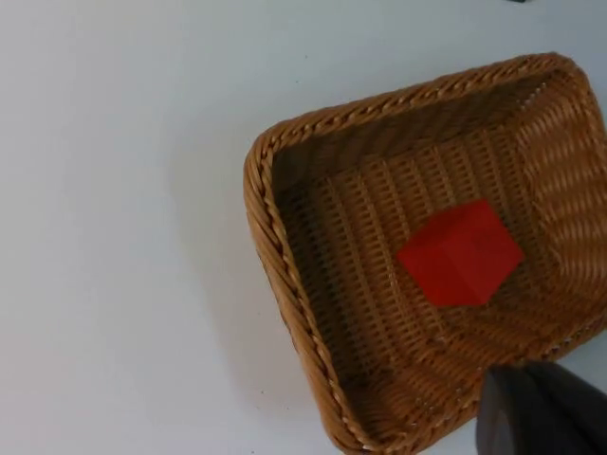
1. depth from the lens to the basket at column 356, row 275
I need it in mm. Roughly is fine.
about 386 mm
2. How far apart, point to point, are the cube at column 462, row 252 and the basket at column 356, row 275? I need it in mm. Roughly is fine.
about 70 mm
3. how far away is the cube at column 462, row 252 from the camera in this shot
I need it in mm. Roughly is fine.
about 361 mm
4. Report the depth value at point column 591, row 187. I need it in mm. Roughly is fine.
about 437 mm
